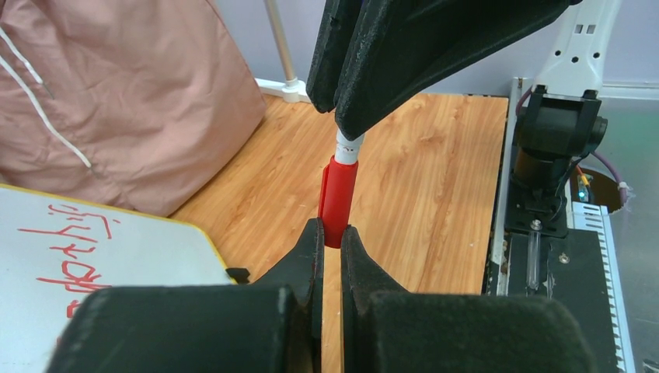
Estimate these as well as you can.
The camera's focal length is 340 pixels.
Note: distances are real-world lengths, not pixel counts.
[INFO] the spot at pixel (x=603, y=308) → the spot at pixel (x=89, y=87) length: 64 centimetres
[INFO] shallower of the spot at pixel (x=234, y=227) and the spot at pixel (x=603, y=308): the spot at pixel (x=603, y=308)
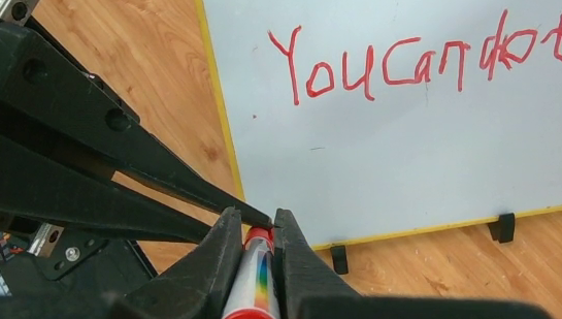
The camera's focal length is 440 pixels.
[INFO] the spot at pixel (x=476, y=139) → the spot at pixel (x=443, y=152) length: 3 centimetres
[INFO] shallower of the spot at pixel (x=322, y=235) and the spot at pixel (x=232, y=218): the spot at pixel (x=232, y=218)
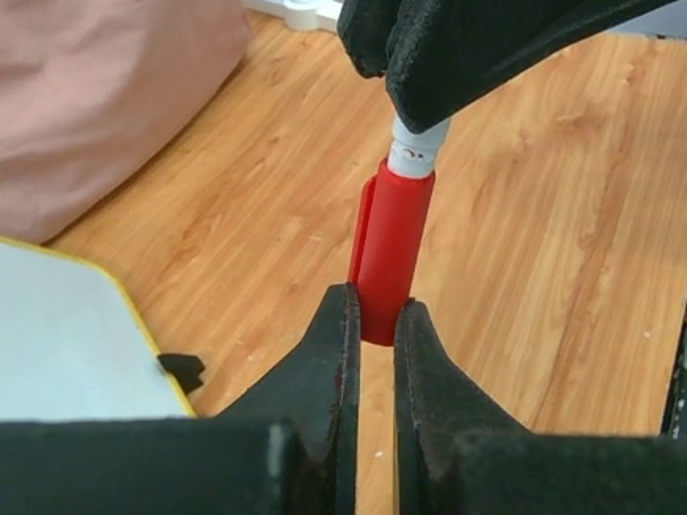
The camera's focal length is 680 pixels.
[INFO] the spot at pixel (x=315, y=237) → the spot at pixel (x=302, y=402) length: 45 centimetres
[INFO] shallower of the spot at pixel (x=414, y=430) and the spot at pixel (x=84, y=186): the spot at pixel (x=414, y=430)
